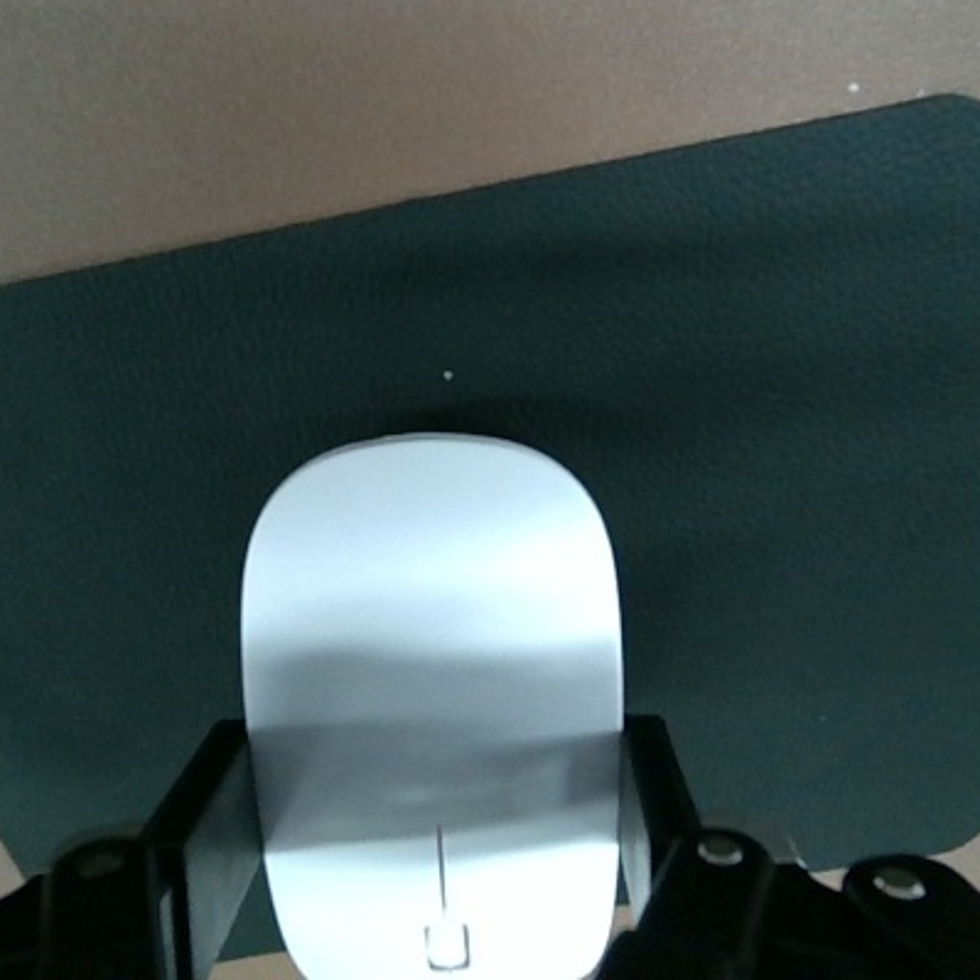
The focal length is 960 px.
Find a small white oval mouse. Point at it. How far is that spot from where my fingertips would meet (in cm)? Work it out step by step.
Where the fingertips would meet: pixel (441, 761), depth ≈ 16.4 cm
Small white oval mouse: pixel (435, 674), depth ≈ 14.9 cm
Ahead = object depth − fingertip depth = 14.9 − 16.4 = -1.5 cm
Right of the fingertips ≈ 0.0 cm
Down from the fingertips ≈ -2.0 cm
Distance = √(ahead² + right² + down²) = √((-1.5)² + 0.0² + (-2.0)²) = 2.5 cm
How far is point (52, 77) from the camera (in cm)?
13.7
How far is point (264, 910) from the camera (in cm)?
21.2
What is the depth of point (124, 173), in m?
0.14
